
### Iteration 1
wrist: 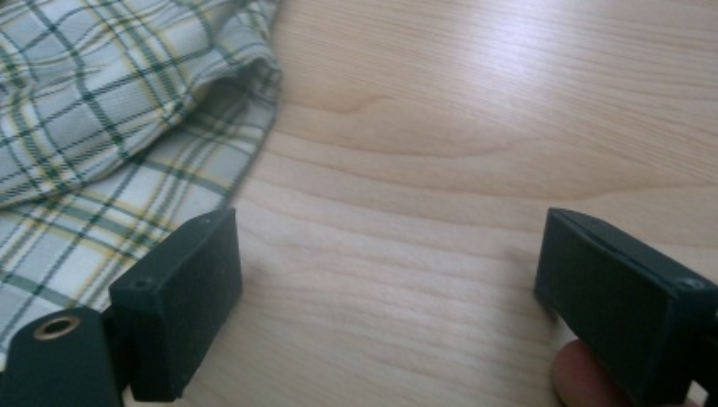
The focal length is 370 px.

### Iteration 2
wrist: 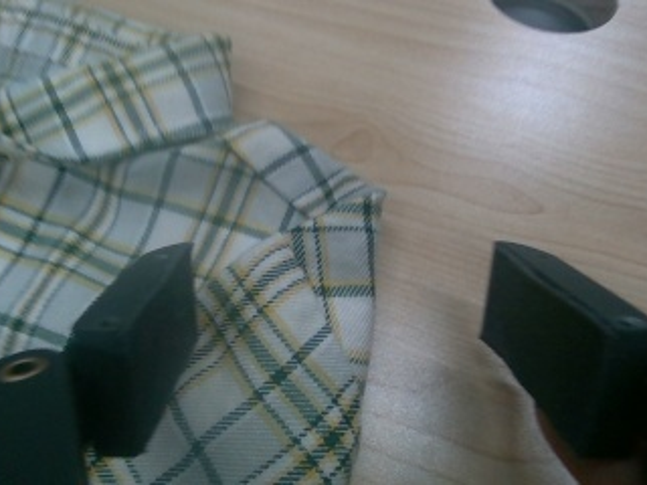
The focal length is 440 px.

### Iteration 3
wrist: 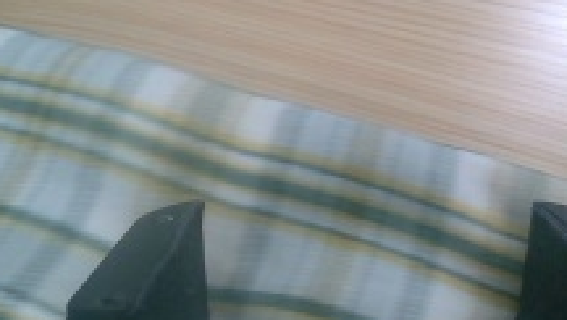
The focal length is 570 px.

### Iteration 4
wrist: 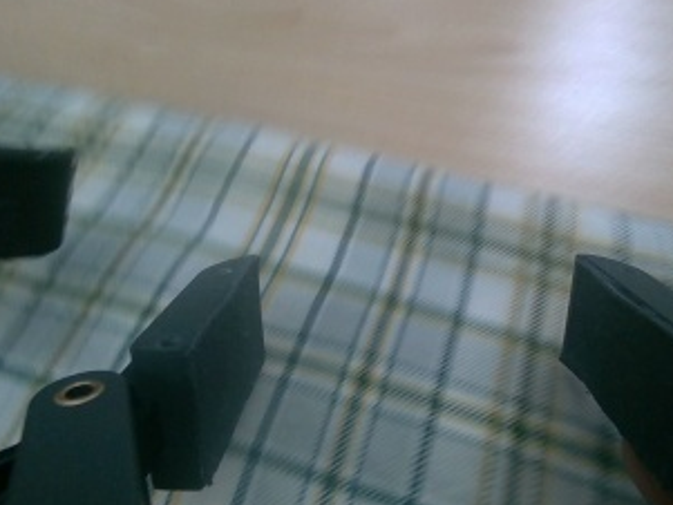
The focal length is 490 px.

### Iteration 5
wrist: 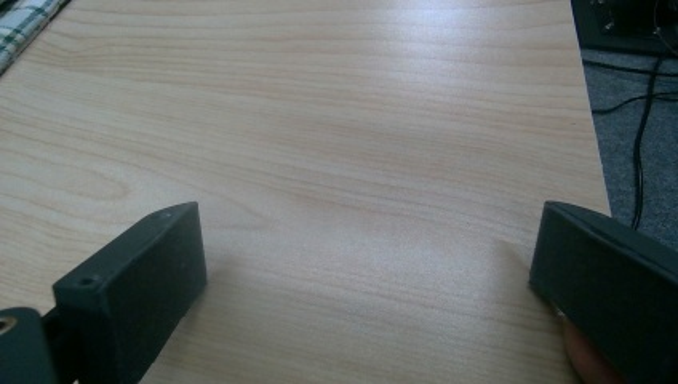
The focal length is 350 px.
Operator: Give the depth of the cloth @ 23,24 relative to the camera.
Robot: 14.9 centimeters
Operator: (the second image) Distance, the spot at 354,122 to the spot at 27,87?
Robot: 9.8 centimeters
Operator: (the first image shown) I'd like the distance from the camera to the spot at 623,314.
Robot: 6.3 centimeters
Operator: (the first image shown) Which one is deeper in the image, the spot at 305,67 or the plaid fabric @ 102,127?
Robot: the spot at 305,67
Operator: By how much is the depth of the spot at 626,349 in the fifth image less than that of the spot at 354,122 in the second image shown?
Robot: 8.4 centimeters
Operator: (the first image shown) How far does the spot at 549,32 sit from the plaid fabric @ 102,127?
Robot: 17.1 centimeters
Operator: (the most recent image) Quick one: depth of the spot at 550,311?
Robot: 9.3 centimeters
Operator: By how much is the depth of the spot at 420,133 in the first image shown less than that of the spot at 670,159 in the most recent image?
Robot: 78.5 centimeters
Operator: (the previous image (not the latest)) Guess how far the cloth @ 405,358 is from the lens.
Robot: 11.4 centimeters
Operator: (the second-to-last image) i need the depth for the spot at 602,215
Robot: 13.1 centimeters
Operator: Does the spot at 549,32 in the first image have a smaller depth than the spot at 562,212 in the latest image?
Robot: nope
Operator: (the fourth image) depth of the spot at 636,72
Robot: 17.0 centimeters
